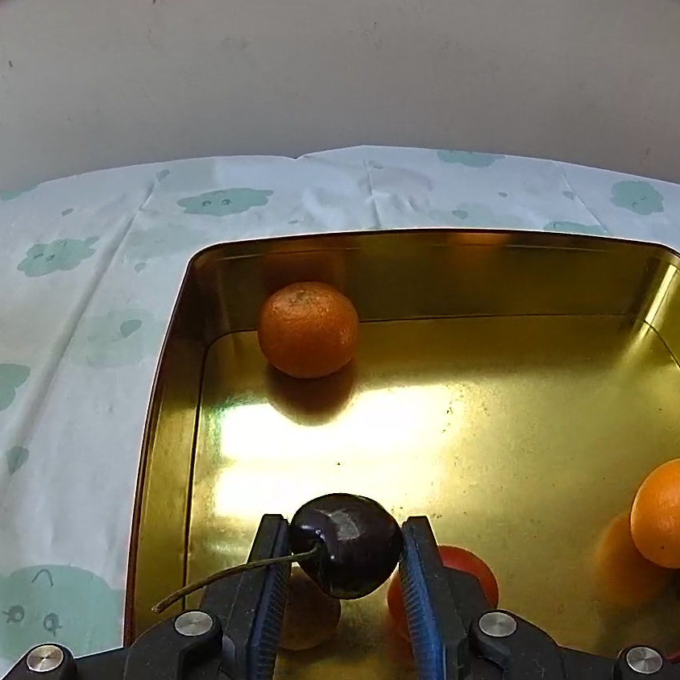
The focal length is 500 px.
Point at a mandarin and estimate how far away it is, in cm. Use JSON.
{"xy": [306, 329], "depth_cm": 19.1}
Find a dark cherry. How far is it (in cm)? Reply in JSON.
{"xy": [350, 541], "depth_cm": 10.6}
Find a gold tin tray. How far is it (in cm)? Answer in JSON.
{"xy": [500, 275], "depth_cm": 21.8}
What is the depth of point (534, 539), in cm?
16.0
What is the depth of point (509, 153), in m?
0.490
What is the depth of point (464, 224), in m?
0.306
